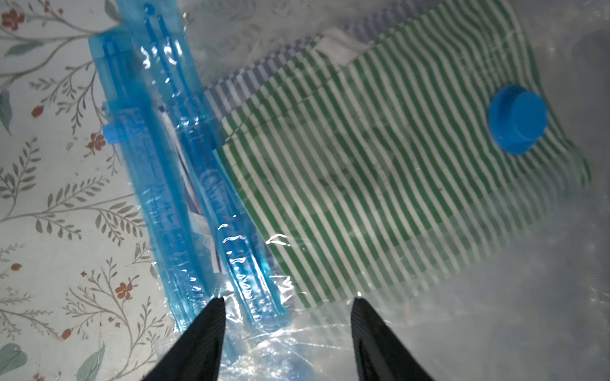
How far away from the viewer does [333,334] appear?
19.6cm

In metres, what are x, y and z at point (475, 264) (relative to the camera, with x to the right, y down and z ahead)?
(0.155, 0.063, 0.217)

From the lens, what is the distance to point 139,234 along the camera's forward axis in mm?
178

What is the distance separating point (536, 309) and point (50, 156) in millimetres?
453

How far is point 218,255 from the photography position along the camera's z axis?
167 mm

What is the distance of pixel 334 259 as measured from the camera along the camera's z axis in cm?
17.9

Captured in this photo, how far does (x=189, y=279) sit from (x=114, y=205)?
0.084 meters

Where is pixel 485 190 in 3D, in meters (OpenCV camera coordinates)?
(0.145, 0.000, 0.191)

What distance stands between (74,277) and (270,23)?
25.4cm

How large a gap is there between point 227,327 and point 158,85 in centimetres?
16.1

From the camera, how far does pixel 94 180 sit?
17.1 cm

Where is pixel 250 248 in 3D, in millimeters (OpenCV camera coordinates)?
(-40, 40, 165)

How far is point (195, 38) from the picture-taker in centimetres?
18.5

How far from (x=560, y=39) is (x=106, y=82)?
1.263 ft

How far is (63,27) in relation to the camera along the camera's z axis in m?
0.167

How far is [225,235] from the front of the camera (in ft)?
0.537

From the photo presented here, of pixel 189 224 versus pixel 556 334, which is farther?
pixel 556 334

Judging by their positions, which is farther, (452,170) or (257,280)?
(452,170)

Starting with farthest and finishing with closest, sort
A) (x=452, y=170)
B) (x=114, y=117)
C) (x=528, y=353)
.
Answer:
(x=528, y=353) → (x=452, y=170) → (x=114, y=117)

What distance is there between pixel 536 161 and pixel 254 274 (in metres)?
0.249

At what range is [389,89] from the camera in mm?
180

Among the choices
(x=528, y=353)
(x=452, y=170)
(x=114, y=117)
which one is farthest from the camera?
(x=528, y=353)

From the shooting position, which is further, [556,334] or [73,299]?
[556,334]
